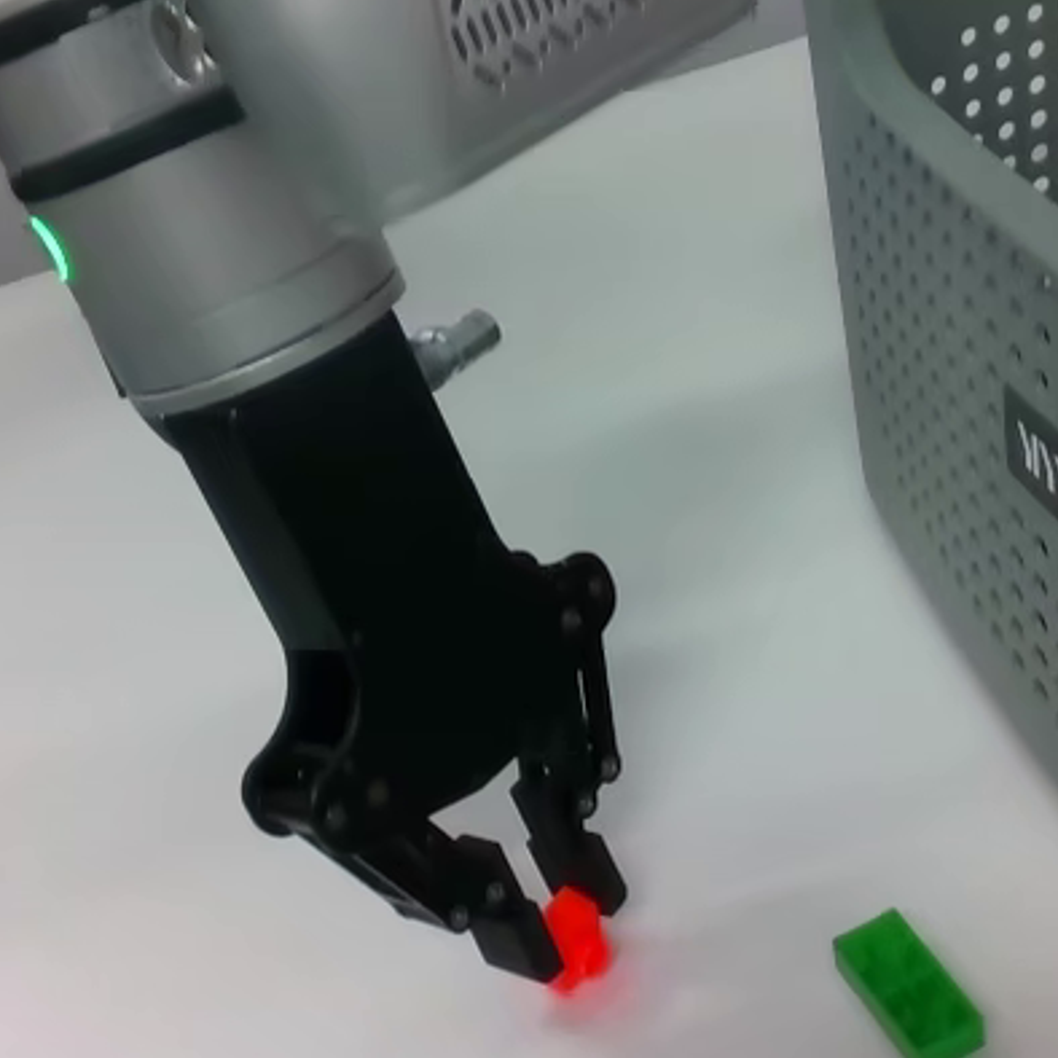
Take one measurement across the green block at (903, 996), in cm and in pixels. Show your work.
Real size ≈ 1.7 cm
Endpoints: (877, 1017), (940, 968)
Apparent size = √((940 − 877)² + (1017 − 968)²) = 80 px
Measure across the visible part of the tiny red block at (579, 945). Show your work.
Real size ≈ 2.0 cm
Endpoints: (575, 891), (582, 982)
Apparent size = √((582 − 575)² + (982 − 891)²) = 91 px
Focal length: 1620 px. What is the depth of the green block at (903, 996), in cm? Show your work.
Distance = focal length × real size ÷ apparent size = 1620 × 1.7 ÷ 80 = 34.4 cm
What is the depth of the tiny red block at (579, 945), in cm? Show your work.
Distance = focal length × real size ÷ apparent size = 1620 × 2.0 ÷ 91 = 35.6 cm
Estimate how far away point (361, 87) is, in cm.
24.3
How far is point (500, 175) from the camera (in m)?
0.69
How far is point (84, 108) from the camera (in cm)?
25.0
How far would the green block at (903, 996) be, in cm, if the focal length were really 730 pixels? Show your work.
Distance = focal length × real size ÷ apparent size = 730 × 1.7 ÷ 80 = 15.5 cm
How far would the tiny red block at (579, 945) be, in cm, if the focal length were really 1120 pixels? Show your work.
Distance = focal length × real size ÷ apparent size = 1120 × 2.0 ÷ 91 = 24.6 cm
